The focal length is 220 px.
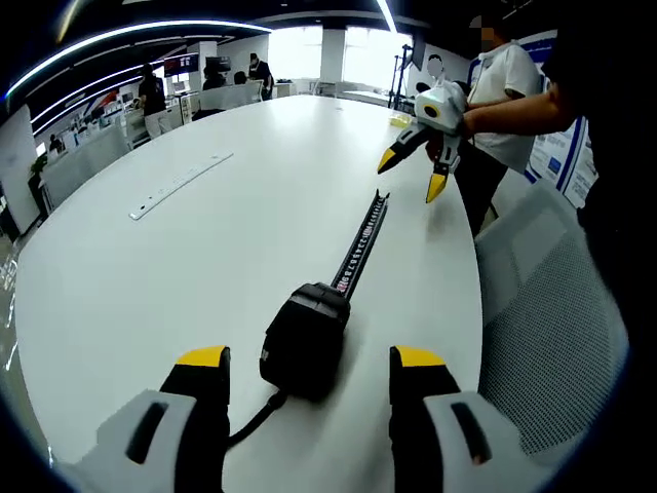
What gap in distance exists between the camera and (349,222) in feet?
1.063

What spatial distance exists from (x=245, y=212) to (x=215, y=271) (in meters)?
0.120

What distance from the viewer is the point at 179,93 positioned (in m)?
2.101

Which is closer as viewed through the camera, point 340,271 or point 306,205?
point 340,271

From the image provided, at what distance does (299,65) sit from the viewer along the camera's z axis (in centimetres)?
393.3

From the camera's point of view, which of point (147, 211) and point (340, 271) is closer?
point (340, 271)

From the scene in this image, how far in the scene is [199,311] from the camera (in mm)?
204

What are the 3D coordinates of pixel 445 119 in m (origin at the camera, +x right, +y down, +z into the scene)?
(0.195, -0.196, 0.251)

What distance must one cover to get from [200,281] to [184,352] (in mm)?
90

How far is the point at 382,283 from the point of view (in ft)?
0.818

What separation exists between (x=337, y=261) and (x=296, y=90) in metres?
5.236

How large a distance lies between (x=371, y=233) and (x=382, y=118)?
0.961m

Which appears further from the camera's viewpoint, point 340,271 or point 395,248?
point 395,248

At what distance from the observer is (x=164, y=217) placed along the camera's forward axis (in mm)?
308

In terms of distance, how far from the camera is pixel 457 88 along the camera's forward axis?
212 mm

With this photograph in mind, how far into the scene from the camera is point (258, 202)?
0.344m

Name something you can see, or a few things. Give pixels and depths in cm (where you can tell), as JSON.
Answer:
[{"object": "case", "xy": [307, 337], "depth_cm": 12.4}, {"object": "person", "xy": [502, 82]}, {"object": "thin black cord", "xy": [257, 416]}]

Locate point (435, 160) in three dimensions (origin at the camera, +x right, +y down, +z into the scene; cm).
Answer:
(19.9, -14.7, 31.1)
